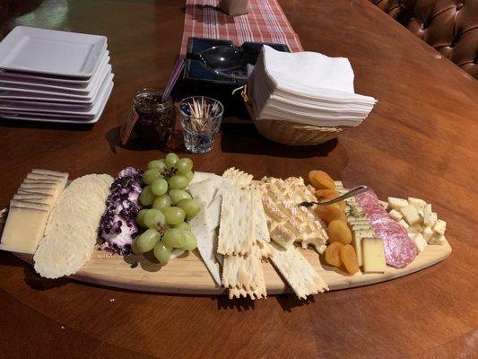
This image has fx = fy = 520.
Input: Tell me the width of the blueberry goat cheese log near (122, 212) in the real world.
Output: 40 millimetres
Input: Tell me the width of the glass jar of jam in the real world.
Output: 61 millimetres
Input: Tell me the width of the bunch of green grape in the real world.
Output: 77 millimetres
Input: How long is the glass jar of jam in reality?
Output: 97 millimetres
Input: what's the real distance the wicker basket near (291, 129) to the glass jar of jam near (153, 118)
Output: 219 millimetres
